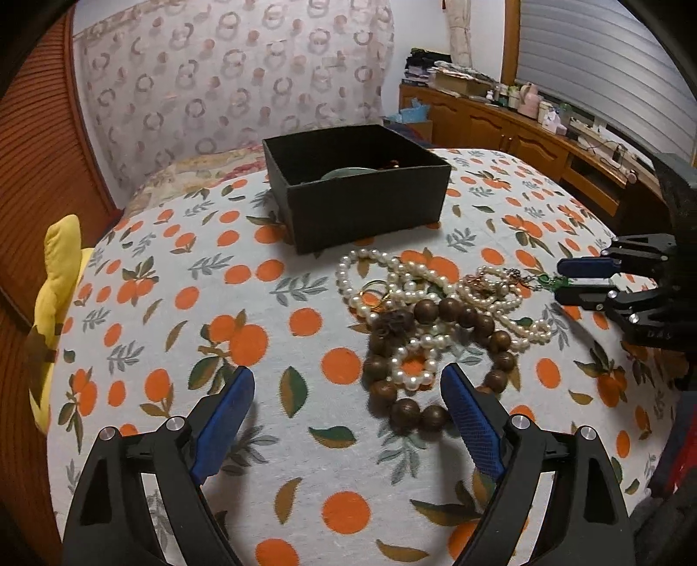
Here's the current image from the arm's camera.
At what distance from the camera does point (239, 120) appear? (Unit: inches) Round it. Return JSON.
=> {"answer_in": 60}
camera to point (226, 91) distance pls
(Unit: inches) Round it. Return JSON.
=> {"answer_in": 52}
How far away does point (418, 249) sit from the point where this was shot? (Unit: inches) Round it. Return JSON.
=> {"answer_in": 8}
Point (152, 156) is it farther from camera than point (248, 324)? Return JSON.
=> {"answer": true}
